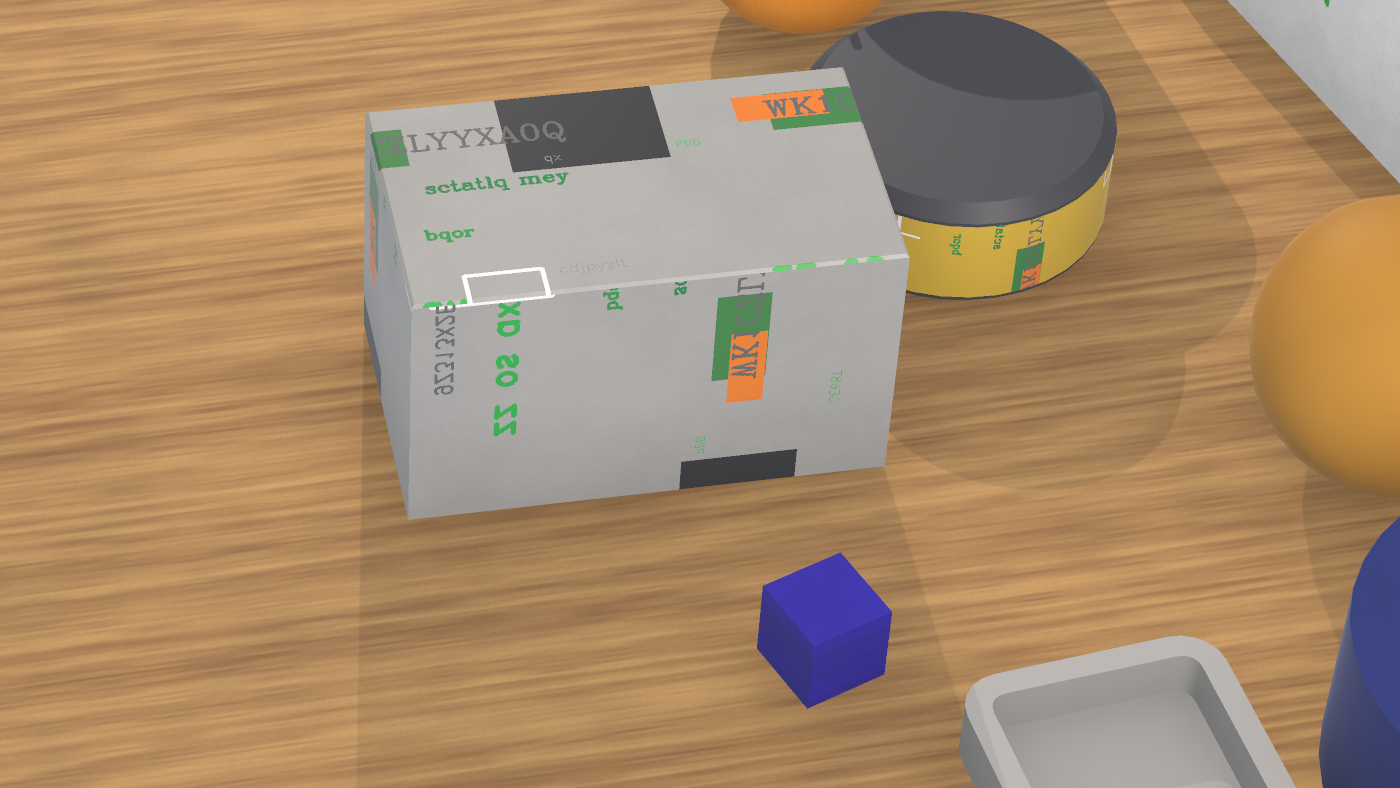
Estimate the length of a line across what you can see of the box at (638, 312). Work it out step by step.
Actual size ≈ 10.1 cm
Endpoints: (617, 89), (656, 491)
Apparent size = √((656 − 617)² + (491 − 89)²) = 404 px
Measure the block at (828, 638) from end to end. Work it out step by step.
Actual size ≈ 3.1 cm
Endpoints: (798, 571), (850, 688)
Apparent size = √((850 − 798)² + (688 − 571)²) = 128 px
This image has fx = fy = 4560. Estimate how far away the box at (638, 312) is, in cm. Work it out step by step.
Distance from the camera = focal length × actual size / apparent size = 4560 × 10.1 / 404 = 114.0 cm
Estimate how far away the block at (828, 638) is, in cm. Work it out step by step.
Distance from the camera = focal length × actual size / apparent size = 4560 × 3.1 / 128 = 110.4 cm
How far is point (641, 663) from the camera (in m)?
1.11
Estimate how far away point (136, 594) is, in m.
1.12
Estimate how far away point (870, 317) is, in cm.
112.2
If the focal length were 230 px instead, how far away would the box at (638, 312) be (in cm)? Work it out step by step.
Distance from the camera = focal length × actual size / apparent size = 230 × 10.1 / 404 = 5.8 cm
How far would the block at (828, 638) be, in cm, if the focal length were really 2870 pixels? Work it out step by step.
Distance from the camera = focal length × actual size / apparent size = 2870 × 3.1 / 128 = 69.5 cm
